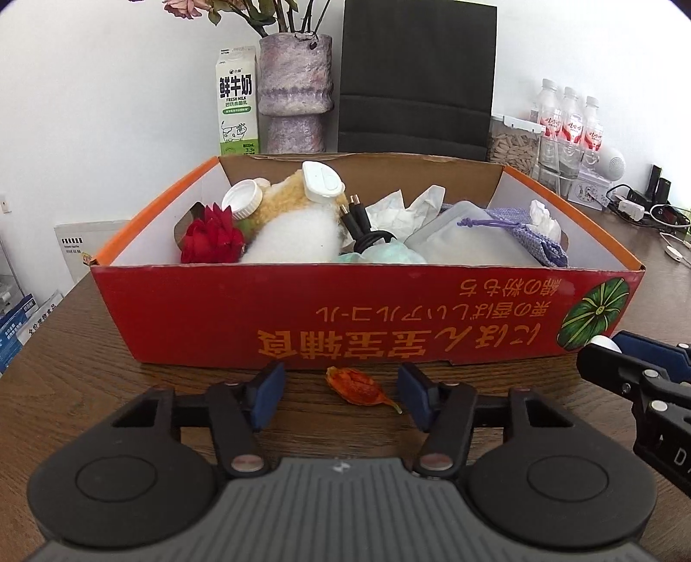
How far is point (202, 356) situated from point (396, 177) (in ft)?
0.88

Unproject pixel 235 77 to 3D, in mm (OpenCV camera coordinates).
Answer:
(-189, -371, 455)

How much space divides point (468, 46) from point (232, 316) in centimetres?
52.9

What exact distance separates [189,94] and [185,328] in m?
0.65

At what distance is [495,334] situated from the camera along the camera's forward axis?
6.20 inches

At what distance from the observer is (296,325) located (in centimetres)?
14.6

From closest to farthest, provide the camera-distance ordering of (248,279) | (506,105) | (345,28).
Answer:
1. (248,279)
2. (345,28)
3. (506,105)

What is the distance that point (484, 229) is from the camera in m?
0.18

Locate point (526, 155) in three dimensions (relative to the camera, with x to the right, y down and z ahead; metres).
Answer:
(0.329, -0.240, 0.477)

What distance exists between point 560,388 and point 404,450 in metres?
0.11

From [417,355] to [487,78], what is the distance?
0.48 metres

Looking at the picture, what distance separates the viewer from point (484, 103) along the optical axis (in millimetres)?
428

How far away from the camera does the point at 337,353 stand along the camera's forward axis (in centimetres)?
16.0

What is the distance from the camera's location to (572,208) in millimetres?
218

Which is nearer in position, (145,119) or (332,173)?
(332,173)

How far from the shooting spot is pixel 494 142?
1.558 feet

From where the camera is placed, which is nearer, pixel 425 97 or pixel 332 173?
pixel 332 173

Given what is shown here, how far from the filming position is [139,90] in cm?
53.6

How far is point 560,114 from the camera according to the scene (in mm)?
466

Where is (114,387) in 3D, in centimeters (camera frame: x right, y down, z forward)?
(-13.7, 5.9, 15.2)

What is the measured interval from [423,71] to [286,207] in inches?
16.10

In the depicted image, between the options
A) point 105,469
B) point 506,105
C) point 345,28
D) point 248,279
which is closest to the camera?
point 105,469

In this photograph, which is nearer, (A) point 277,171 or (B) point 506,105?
(A) point 277,171
